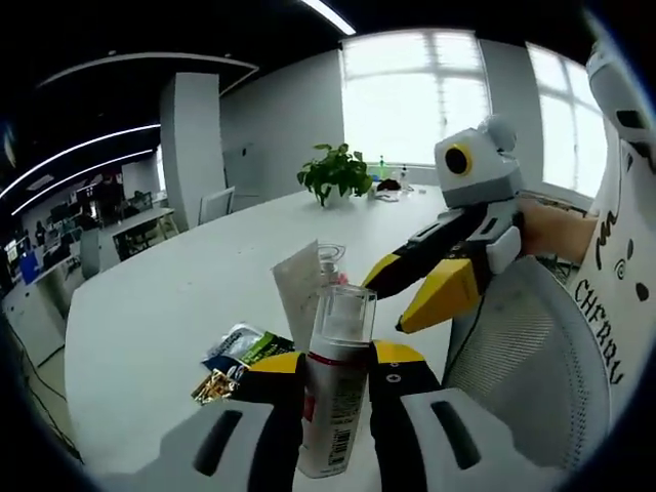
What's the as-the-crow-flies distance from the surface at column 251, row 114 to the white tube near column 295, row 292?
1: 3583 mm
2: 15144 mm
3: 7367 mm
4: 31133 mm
1: 3583 mm
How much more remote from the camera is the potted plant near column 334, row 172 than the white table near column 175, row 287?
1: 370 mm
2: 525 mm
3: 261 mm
2: 525 mm
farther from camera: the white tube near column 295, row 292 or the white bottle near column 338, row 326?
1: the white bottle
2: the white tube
2: the white tube
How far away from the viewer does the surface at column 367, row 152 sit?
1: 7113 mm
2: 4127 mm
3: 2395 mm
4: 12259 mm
3: 2395 mm
